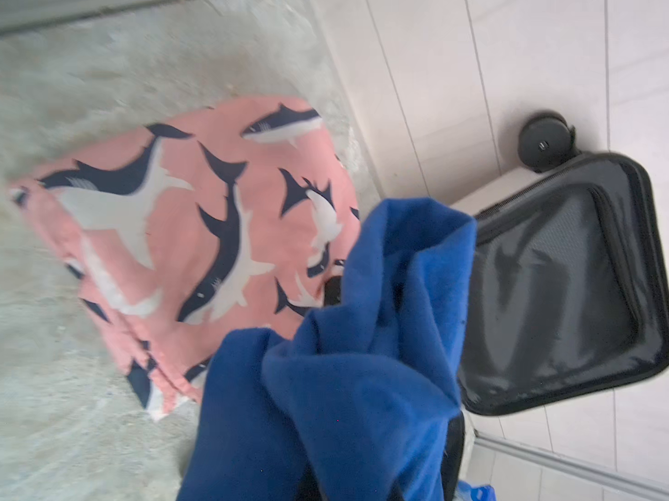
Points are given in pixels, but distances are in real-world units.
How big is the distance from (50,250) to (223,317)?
0.135 metres

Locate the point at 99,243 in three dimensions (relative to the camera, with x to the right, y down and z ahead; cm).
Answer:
(-16.5, -0.4, 22.1)

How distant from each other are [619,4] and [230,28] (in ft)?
1.385

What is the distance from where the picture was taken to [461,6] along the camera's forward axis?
1.334ft

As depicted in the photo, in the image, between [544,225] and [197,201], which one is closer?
[197,201]

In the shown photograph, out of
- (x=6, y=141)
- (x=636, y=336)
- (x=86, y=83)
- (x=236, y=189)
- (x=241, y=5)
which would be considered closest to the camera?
(x=6, y=141)

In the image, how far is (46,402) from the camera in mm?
222

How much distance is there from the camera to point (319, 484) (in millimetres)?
66

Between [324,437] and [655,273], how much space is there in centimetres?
53.0

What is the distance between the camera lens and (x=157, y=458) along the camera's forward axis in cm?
27.1

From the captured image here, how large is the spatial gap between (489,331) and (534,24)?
40.6 cm

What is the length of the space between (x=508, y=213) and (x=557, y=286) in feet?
0.503

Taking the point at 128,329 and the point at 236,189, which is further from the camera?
the point at 236,189

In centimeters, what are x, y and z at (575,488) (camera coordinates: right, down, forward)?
(63.3, 58.4, 74.6)

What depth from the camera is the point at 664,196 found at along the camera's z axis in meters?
0.412

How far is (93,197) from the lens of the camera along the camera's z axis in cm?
22.6

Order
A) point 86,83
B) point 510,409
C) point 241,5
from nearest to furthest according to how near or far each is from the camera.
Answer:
point 86,83 < point 241,5 < point 510,409

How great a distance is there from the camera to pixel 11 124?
0.746 ft

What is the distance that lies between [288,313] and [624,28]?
476 millimetres

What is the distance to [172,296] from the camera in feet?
0.867

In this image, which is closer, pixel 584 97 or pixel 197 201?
pixel 197 201

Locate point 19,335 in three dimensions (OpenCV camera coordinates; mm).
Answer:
(-220, 56, 217)

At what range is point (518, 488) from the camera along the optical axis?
2.614ft
